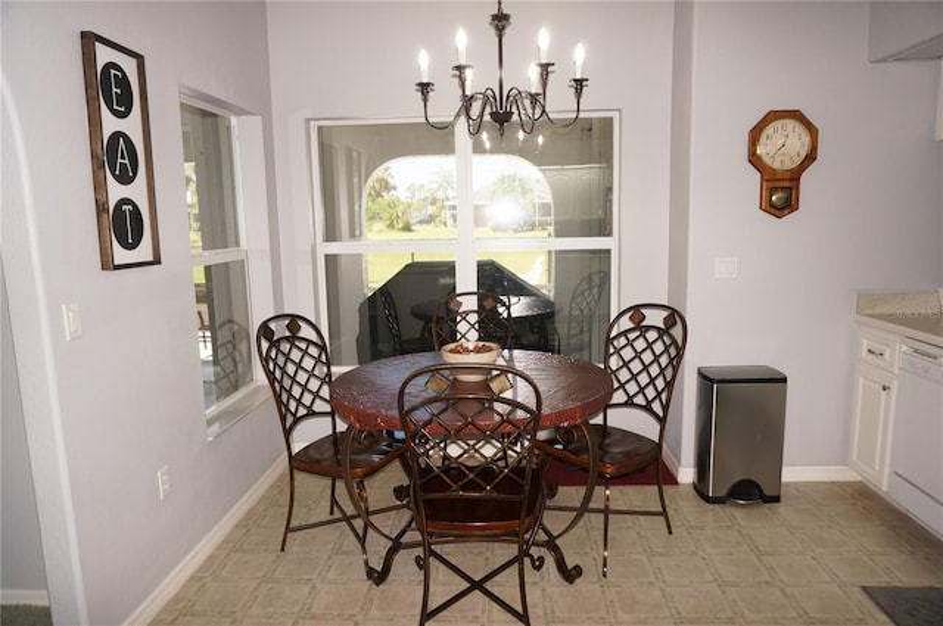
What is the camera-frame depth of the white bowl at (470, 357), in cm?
255.3
